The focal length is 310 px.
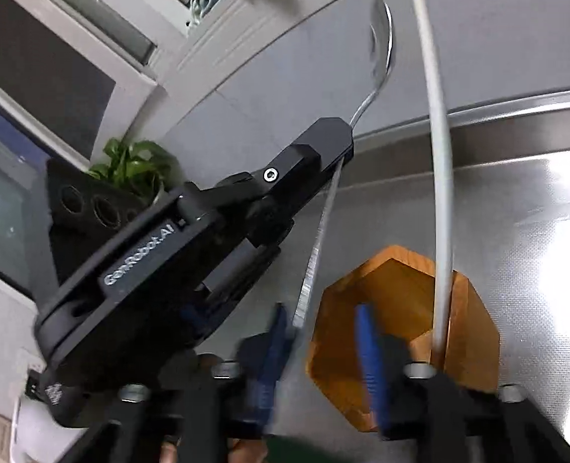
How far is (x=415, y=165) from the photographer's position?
285 mm

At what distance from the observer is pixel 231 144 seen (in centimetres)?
41.0

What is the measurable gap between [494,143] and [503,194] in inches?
1.84

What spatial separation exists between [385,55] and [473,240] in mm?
165

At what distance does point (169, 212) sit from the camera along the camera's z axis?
8.8 centimetres

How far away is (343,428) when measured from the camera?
20.4cm

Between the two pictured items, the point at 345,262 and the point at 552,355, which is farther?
the point at 345,262

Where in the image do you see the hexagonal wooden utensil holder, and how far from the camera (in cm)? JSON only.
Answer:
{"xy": [402, 290], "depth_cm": 15.1}

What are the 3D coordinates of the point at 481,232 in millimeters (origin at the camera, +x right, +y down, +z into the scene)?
(154, 0, 209)

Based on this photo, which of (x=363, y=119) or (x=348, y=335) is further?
(x=363, y=119)

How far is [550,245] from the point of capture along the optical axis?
0.16 metres

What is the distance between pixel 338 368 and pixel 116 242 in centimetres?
12.0

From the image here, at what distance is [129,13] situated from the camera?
248 mm

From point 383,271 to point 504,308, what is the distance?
10.8 cm

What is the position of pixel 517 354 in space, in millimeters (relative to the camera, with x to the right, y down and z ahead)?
(146, 79, 144)

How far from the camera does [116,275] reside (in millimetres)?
77

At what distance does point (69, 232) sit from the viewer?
114mm

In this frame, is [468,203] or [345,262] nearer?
[468,203]
